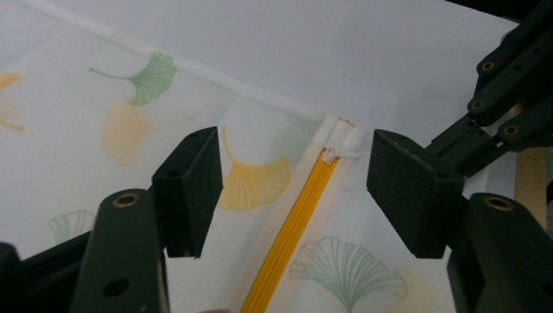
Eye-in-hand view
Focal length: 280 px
What's the depth to the orange-yellow zipper located at (296, 226)?
Answer: 0.154m
Taking point (102, 275) as the closer one, how much farther is point (170, 275)?
Answer: 0.088m
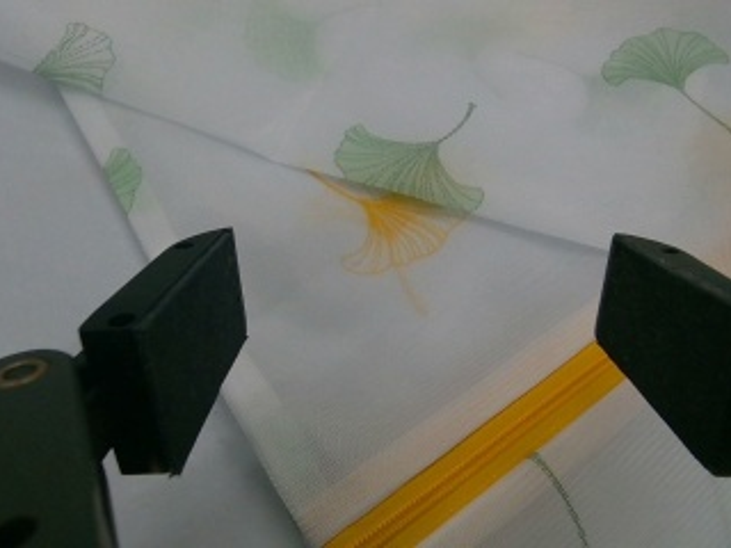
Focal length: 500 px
What's the depth to the zipper located at (487, 455)?
Answer: 0.123m
Taking point (720, 400) as the closer one, how much farther is point (547, 35)?
Answer: 0.146m
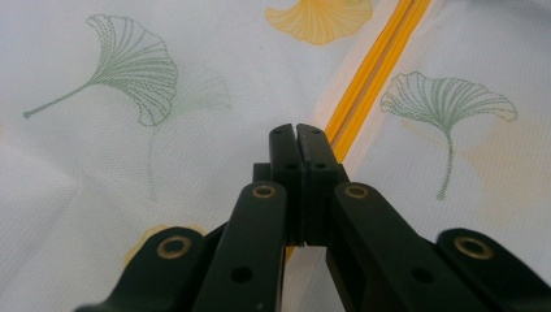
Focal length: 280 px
What's the depth to the bag located at (131, 161)?
Answer: 0.110m
Taking point (354, 225) as the closer one, how much farther is point (194, 74)?
Answer: 0.064m
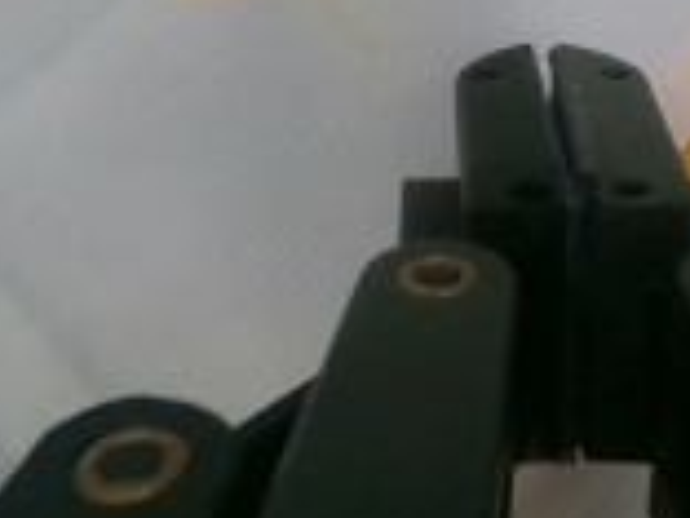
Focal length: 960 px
What's the depth to point (320, 312)?
Answer: 0.113m
Taking point (643, 400) as the closer one, how much farther is point (59, 312)?
Answer: 0.038m
